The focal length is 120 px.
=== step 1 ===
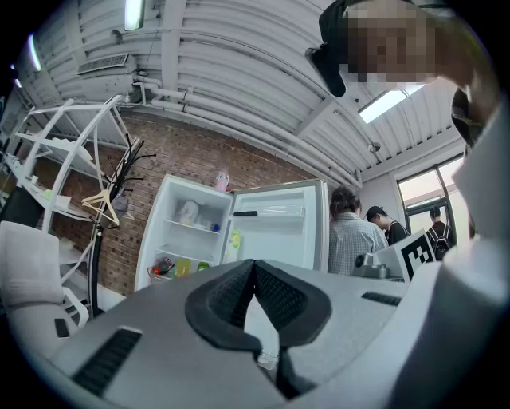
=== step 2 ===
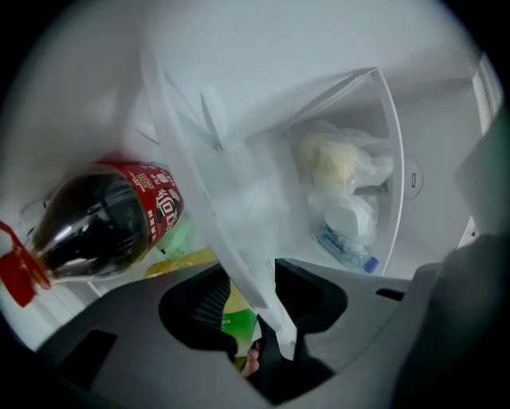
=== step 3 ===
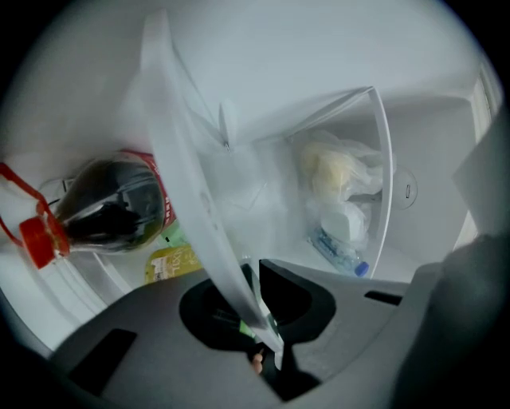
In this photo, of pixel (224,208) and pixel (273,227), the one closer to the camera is pixel (224,208).
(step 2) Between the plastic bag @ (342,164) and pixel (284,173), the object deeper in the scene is pixel (284,173).
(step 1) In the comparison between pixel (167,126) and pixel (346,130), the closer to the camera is pixel (167,126).
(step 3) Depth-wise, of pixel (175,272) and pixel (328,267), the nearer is pixel (175,272).
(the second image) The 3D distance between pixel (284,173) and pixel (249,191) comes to 0.4 feet.
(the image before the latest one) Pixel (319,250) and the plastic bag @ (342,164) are 1.0 feet apart.
